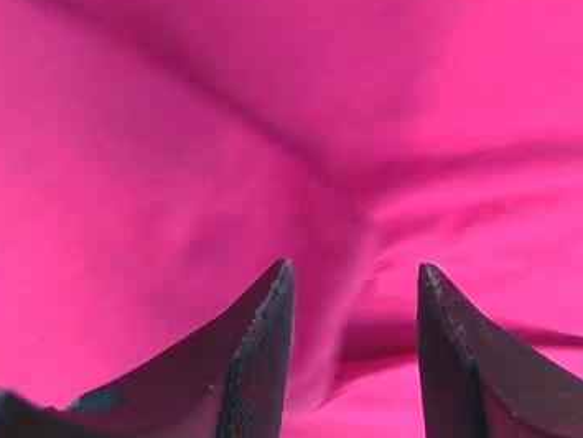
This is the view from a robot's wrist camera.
The distance of the crimson cloth located at x=150, y=89 from the spot at pixel x=545, y=125 is about 4.9 inches.
Seen from the camera, the spot at pixel x=545, y=66 lies at a depth of 7.5 inches.
The crimson cloth located at x=150, y=89 lies at roughly 6.4 inches from the camera.
Of the spot at pixel x=443, y=239 and the spot at pixel x=4, y=267, the one in front from the camera's view is the spot at pixel x=4, y=267.
Between the spot at pixel x=545, y=125 and the spot at pixel x=84, y=48, the one closer to the camera is the spot at pixel x=84, y=48.
By my estimate, the spot at pixel x=4, y=288 is 7.3 inches from the camera.
Measured from the camera, the spot at pixel x=270, y=216 is 7.6 inches away.
